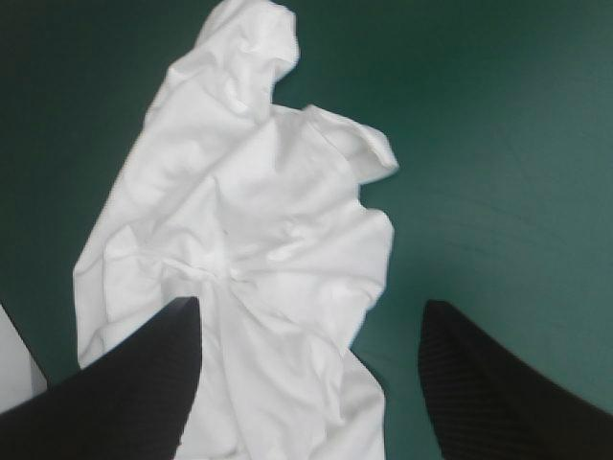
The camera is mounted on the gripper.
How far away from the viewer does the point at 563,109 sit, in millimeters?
292mm
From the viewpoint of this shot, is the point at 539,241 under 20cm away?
No
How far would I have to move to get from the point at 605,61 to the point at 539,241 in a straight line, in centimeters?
11.6cm
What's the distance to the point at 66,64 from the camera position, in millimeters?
387mm
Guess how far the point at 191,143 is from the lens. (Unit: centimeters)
33.8cm
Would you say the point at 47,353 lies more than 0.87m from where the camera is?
No
